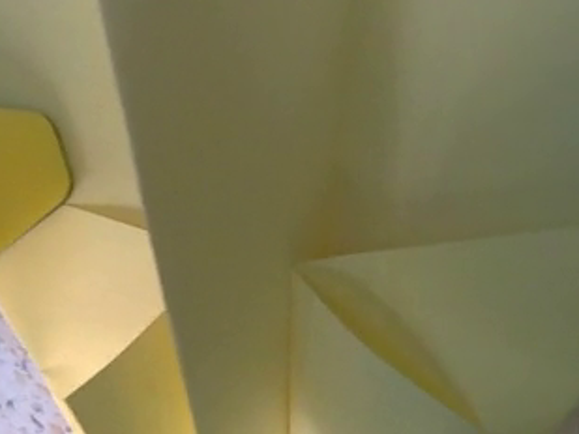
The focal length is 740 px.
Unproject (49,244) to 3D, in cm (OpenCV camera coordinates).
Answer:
(-4.3, 0.5, 12.9)

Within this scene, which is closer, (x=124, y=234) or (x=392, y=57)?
(x=392, y=57)

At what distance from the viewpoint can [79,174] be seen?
12.3cm

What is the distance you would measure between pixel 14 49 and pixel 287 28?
5.7 cm

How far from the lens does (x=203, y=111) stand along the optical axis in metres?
0.086

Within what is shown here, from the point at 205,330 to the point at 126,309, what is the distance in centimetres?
3.8

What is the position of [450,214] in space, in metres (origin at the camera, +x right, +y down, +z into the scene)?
(0.022, 0.000, 0.103)

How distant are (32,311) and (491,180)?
8.5 cm

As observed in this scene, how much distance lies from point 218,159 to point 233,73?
0.40 inches

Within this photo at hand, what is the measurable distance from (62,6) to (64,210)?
0.034m

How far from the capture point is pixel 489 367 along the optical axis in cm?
9.8

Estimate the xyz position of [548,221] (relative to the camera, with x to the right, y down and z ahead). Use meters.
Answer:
(0.033, 0.001, 0.098)

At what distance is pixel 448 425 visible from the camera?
3.67 inches

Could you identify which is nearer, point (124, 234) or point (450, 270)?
point (450, 270)

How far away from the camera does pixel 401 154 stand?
0.103 m

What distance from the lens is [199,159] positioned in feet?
0.285

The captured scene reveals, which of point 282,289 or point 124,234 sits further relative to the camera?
point 124,234

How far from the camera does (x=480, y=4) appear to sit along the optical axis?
9.7 cm

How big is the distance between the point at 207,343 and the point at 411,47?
4.7 centimetres

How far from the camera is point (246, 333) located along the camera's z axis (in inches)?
3.73

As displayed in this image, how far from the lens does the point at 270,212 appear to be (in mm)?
94
